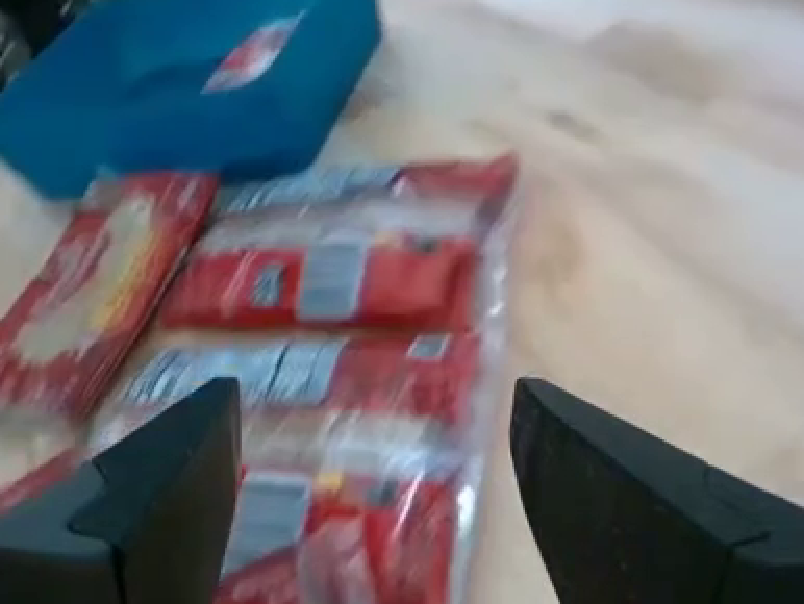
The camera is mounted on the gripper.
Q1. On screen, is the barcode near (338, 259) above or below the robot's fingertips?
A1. The barcode near (338, 259) appears above the robot's fingertips in the picture.

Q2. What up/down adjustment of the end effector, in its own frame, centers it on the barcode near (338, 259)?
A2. The gripper's vertical error to the barcode near (338, 259), expressed in its own frame, is 3 centimetres down.

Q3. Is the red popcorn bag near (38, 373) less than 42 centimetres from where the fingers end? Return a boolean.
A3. True

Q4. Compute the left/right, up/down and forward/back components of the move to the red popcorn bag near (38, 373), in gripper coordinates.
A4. Shift 14 centimetres left, 9 centimetres down and 18 centimetres forward.

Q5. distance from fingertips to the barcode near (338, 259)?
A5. About 18 centimetres straight-line.

